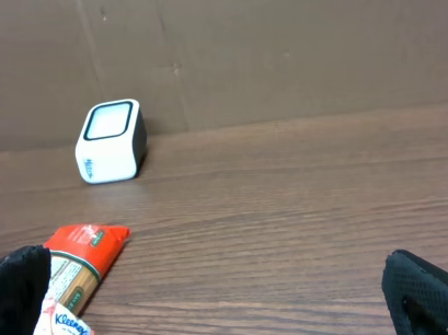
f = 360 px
[request] What lateral offset do the fingertips have to make up to be aligned with the orange-marked wrapper @ column 85, row 245? Use a full sentence.
[reply] Relative to the jaws, the side-to-side position of the orange-marked wrapper @ column 85, row 245 is 13.3 centimetres to the left.
[request] Is the gripper going to be short of the orange-marked wrapper @ column 85, row 245 even after moving 30 centimetres in the direction it points?
[reply] Nope.
